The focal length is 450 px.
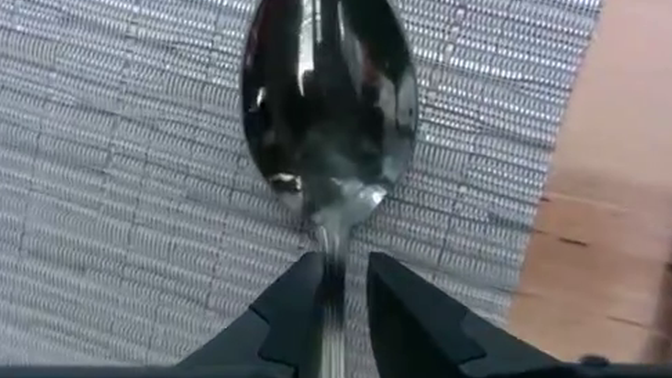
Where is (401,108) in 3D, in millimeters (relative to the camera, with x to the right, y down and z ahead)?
(14, -18, 100)

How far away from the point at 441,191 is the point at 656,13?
64 millimetres

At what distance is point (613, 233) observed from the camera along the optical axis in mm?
114

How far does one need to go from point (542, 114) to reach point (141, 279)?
0.375 ft

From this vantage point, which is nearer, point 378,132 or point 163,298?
point 378,132

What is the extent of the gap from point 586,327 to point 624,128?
0.167 feet

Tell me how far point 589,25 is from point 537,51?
13 millimetres

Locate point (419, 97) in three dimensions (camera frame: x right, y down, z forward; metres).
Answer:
(0.021, -0.023, 0.114)

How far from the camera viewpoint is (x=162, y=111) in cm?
11.8

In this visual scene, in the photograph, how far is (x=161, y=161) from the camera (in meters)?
0.119

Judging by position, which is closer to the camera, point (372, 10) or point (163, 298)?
point (372, 10)

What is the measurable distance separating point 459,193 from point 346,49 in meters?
0.047

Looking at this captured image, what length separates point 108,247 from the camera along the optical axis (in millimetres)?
122

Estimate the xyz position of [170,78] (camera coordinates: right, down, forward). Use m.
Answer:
(-0.044, -0.029, 0.117)

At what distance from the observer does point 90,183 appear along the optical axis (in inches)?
4.76

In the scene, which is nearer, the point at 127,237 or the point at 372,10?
the point at 372,10

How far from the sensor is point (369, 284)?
0.330 feet

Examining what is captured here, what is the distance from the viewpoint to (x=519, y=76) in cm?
11.2

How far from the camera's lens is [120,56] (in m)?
0.117

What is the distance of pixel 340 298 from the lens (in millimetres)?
113

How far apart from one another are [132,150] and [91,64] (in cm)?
2.5
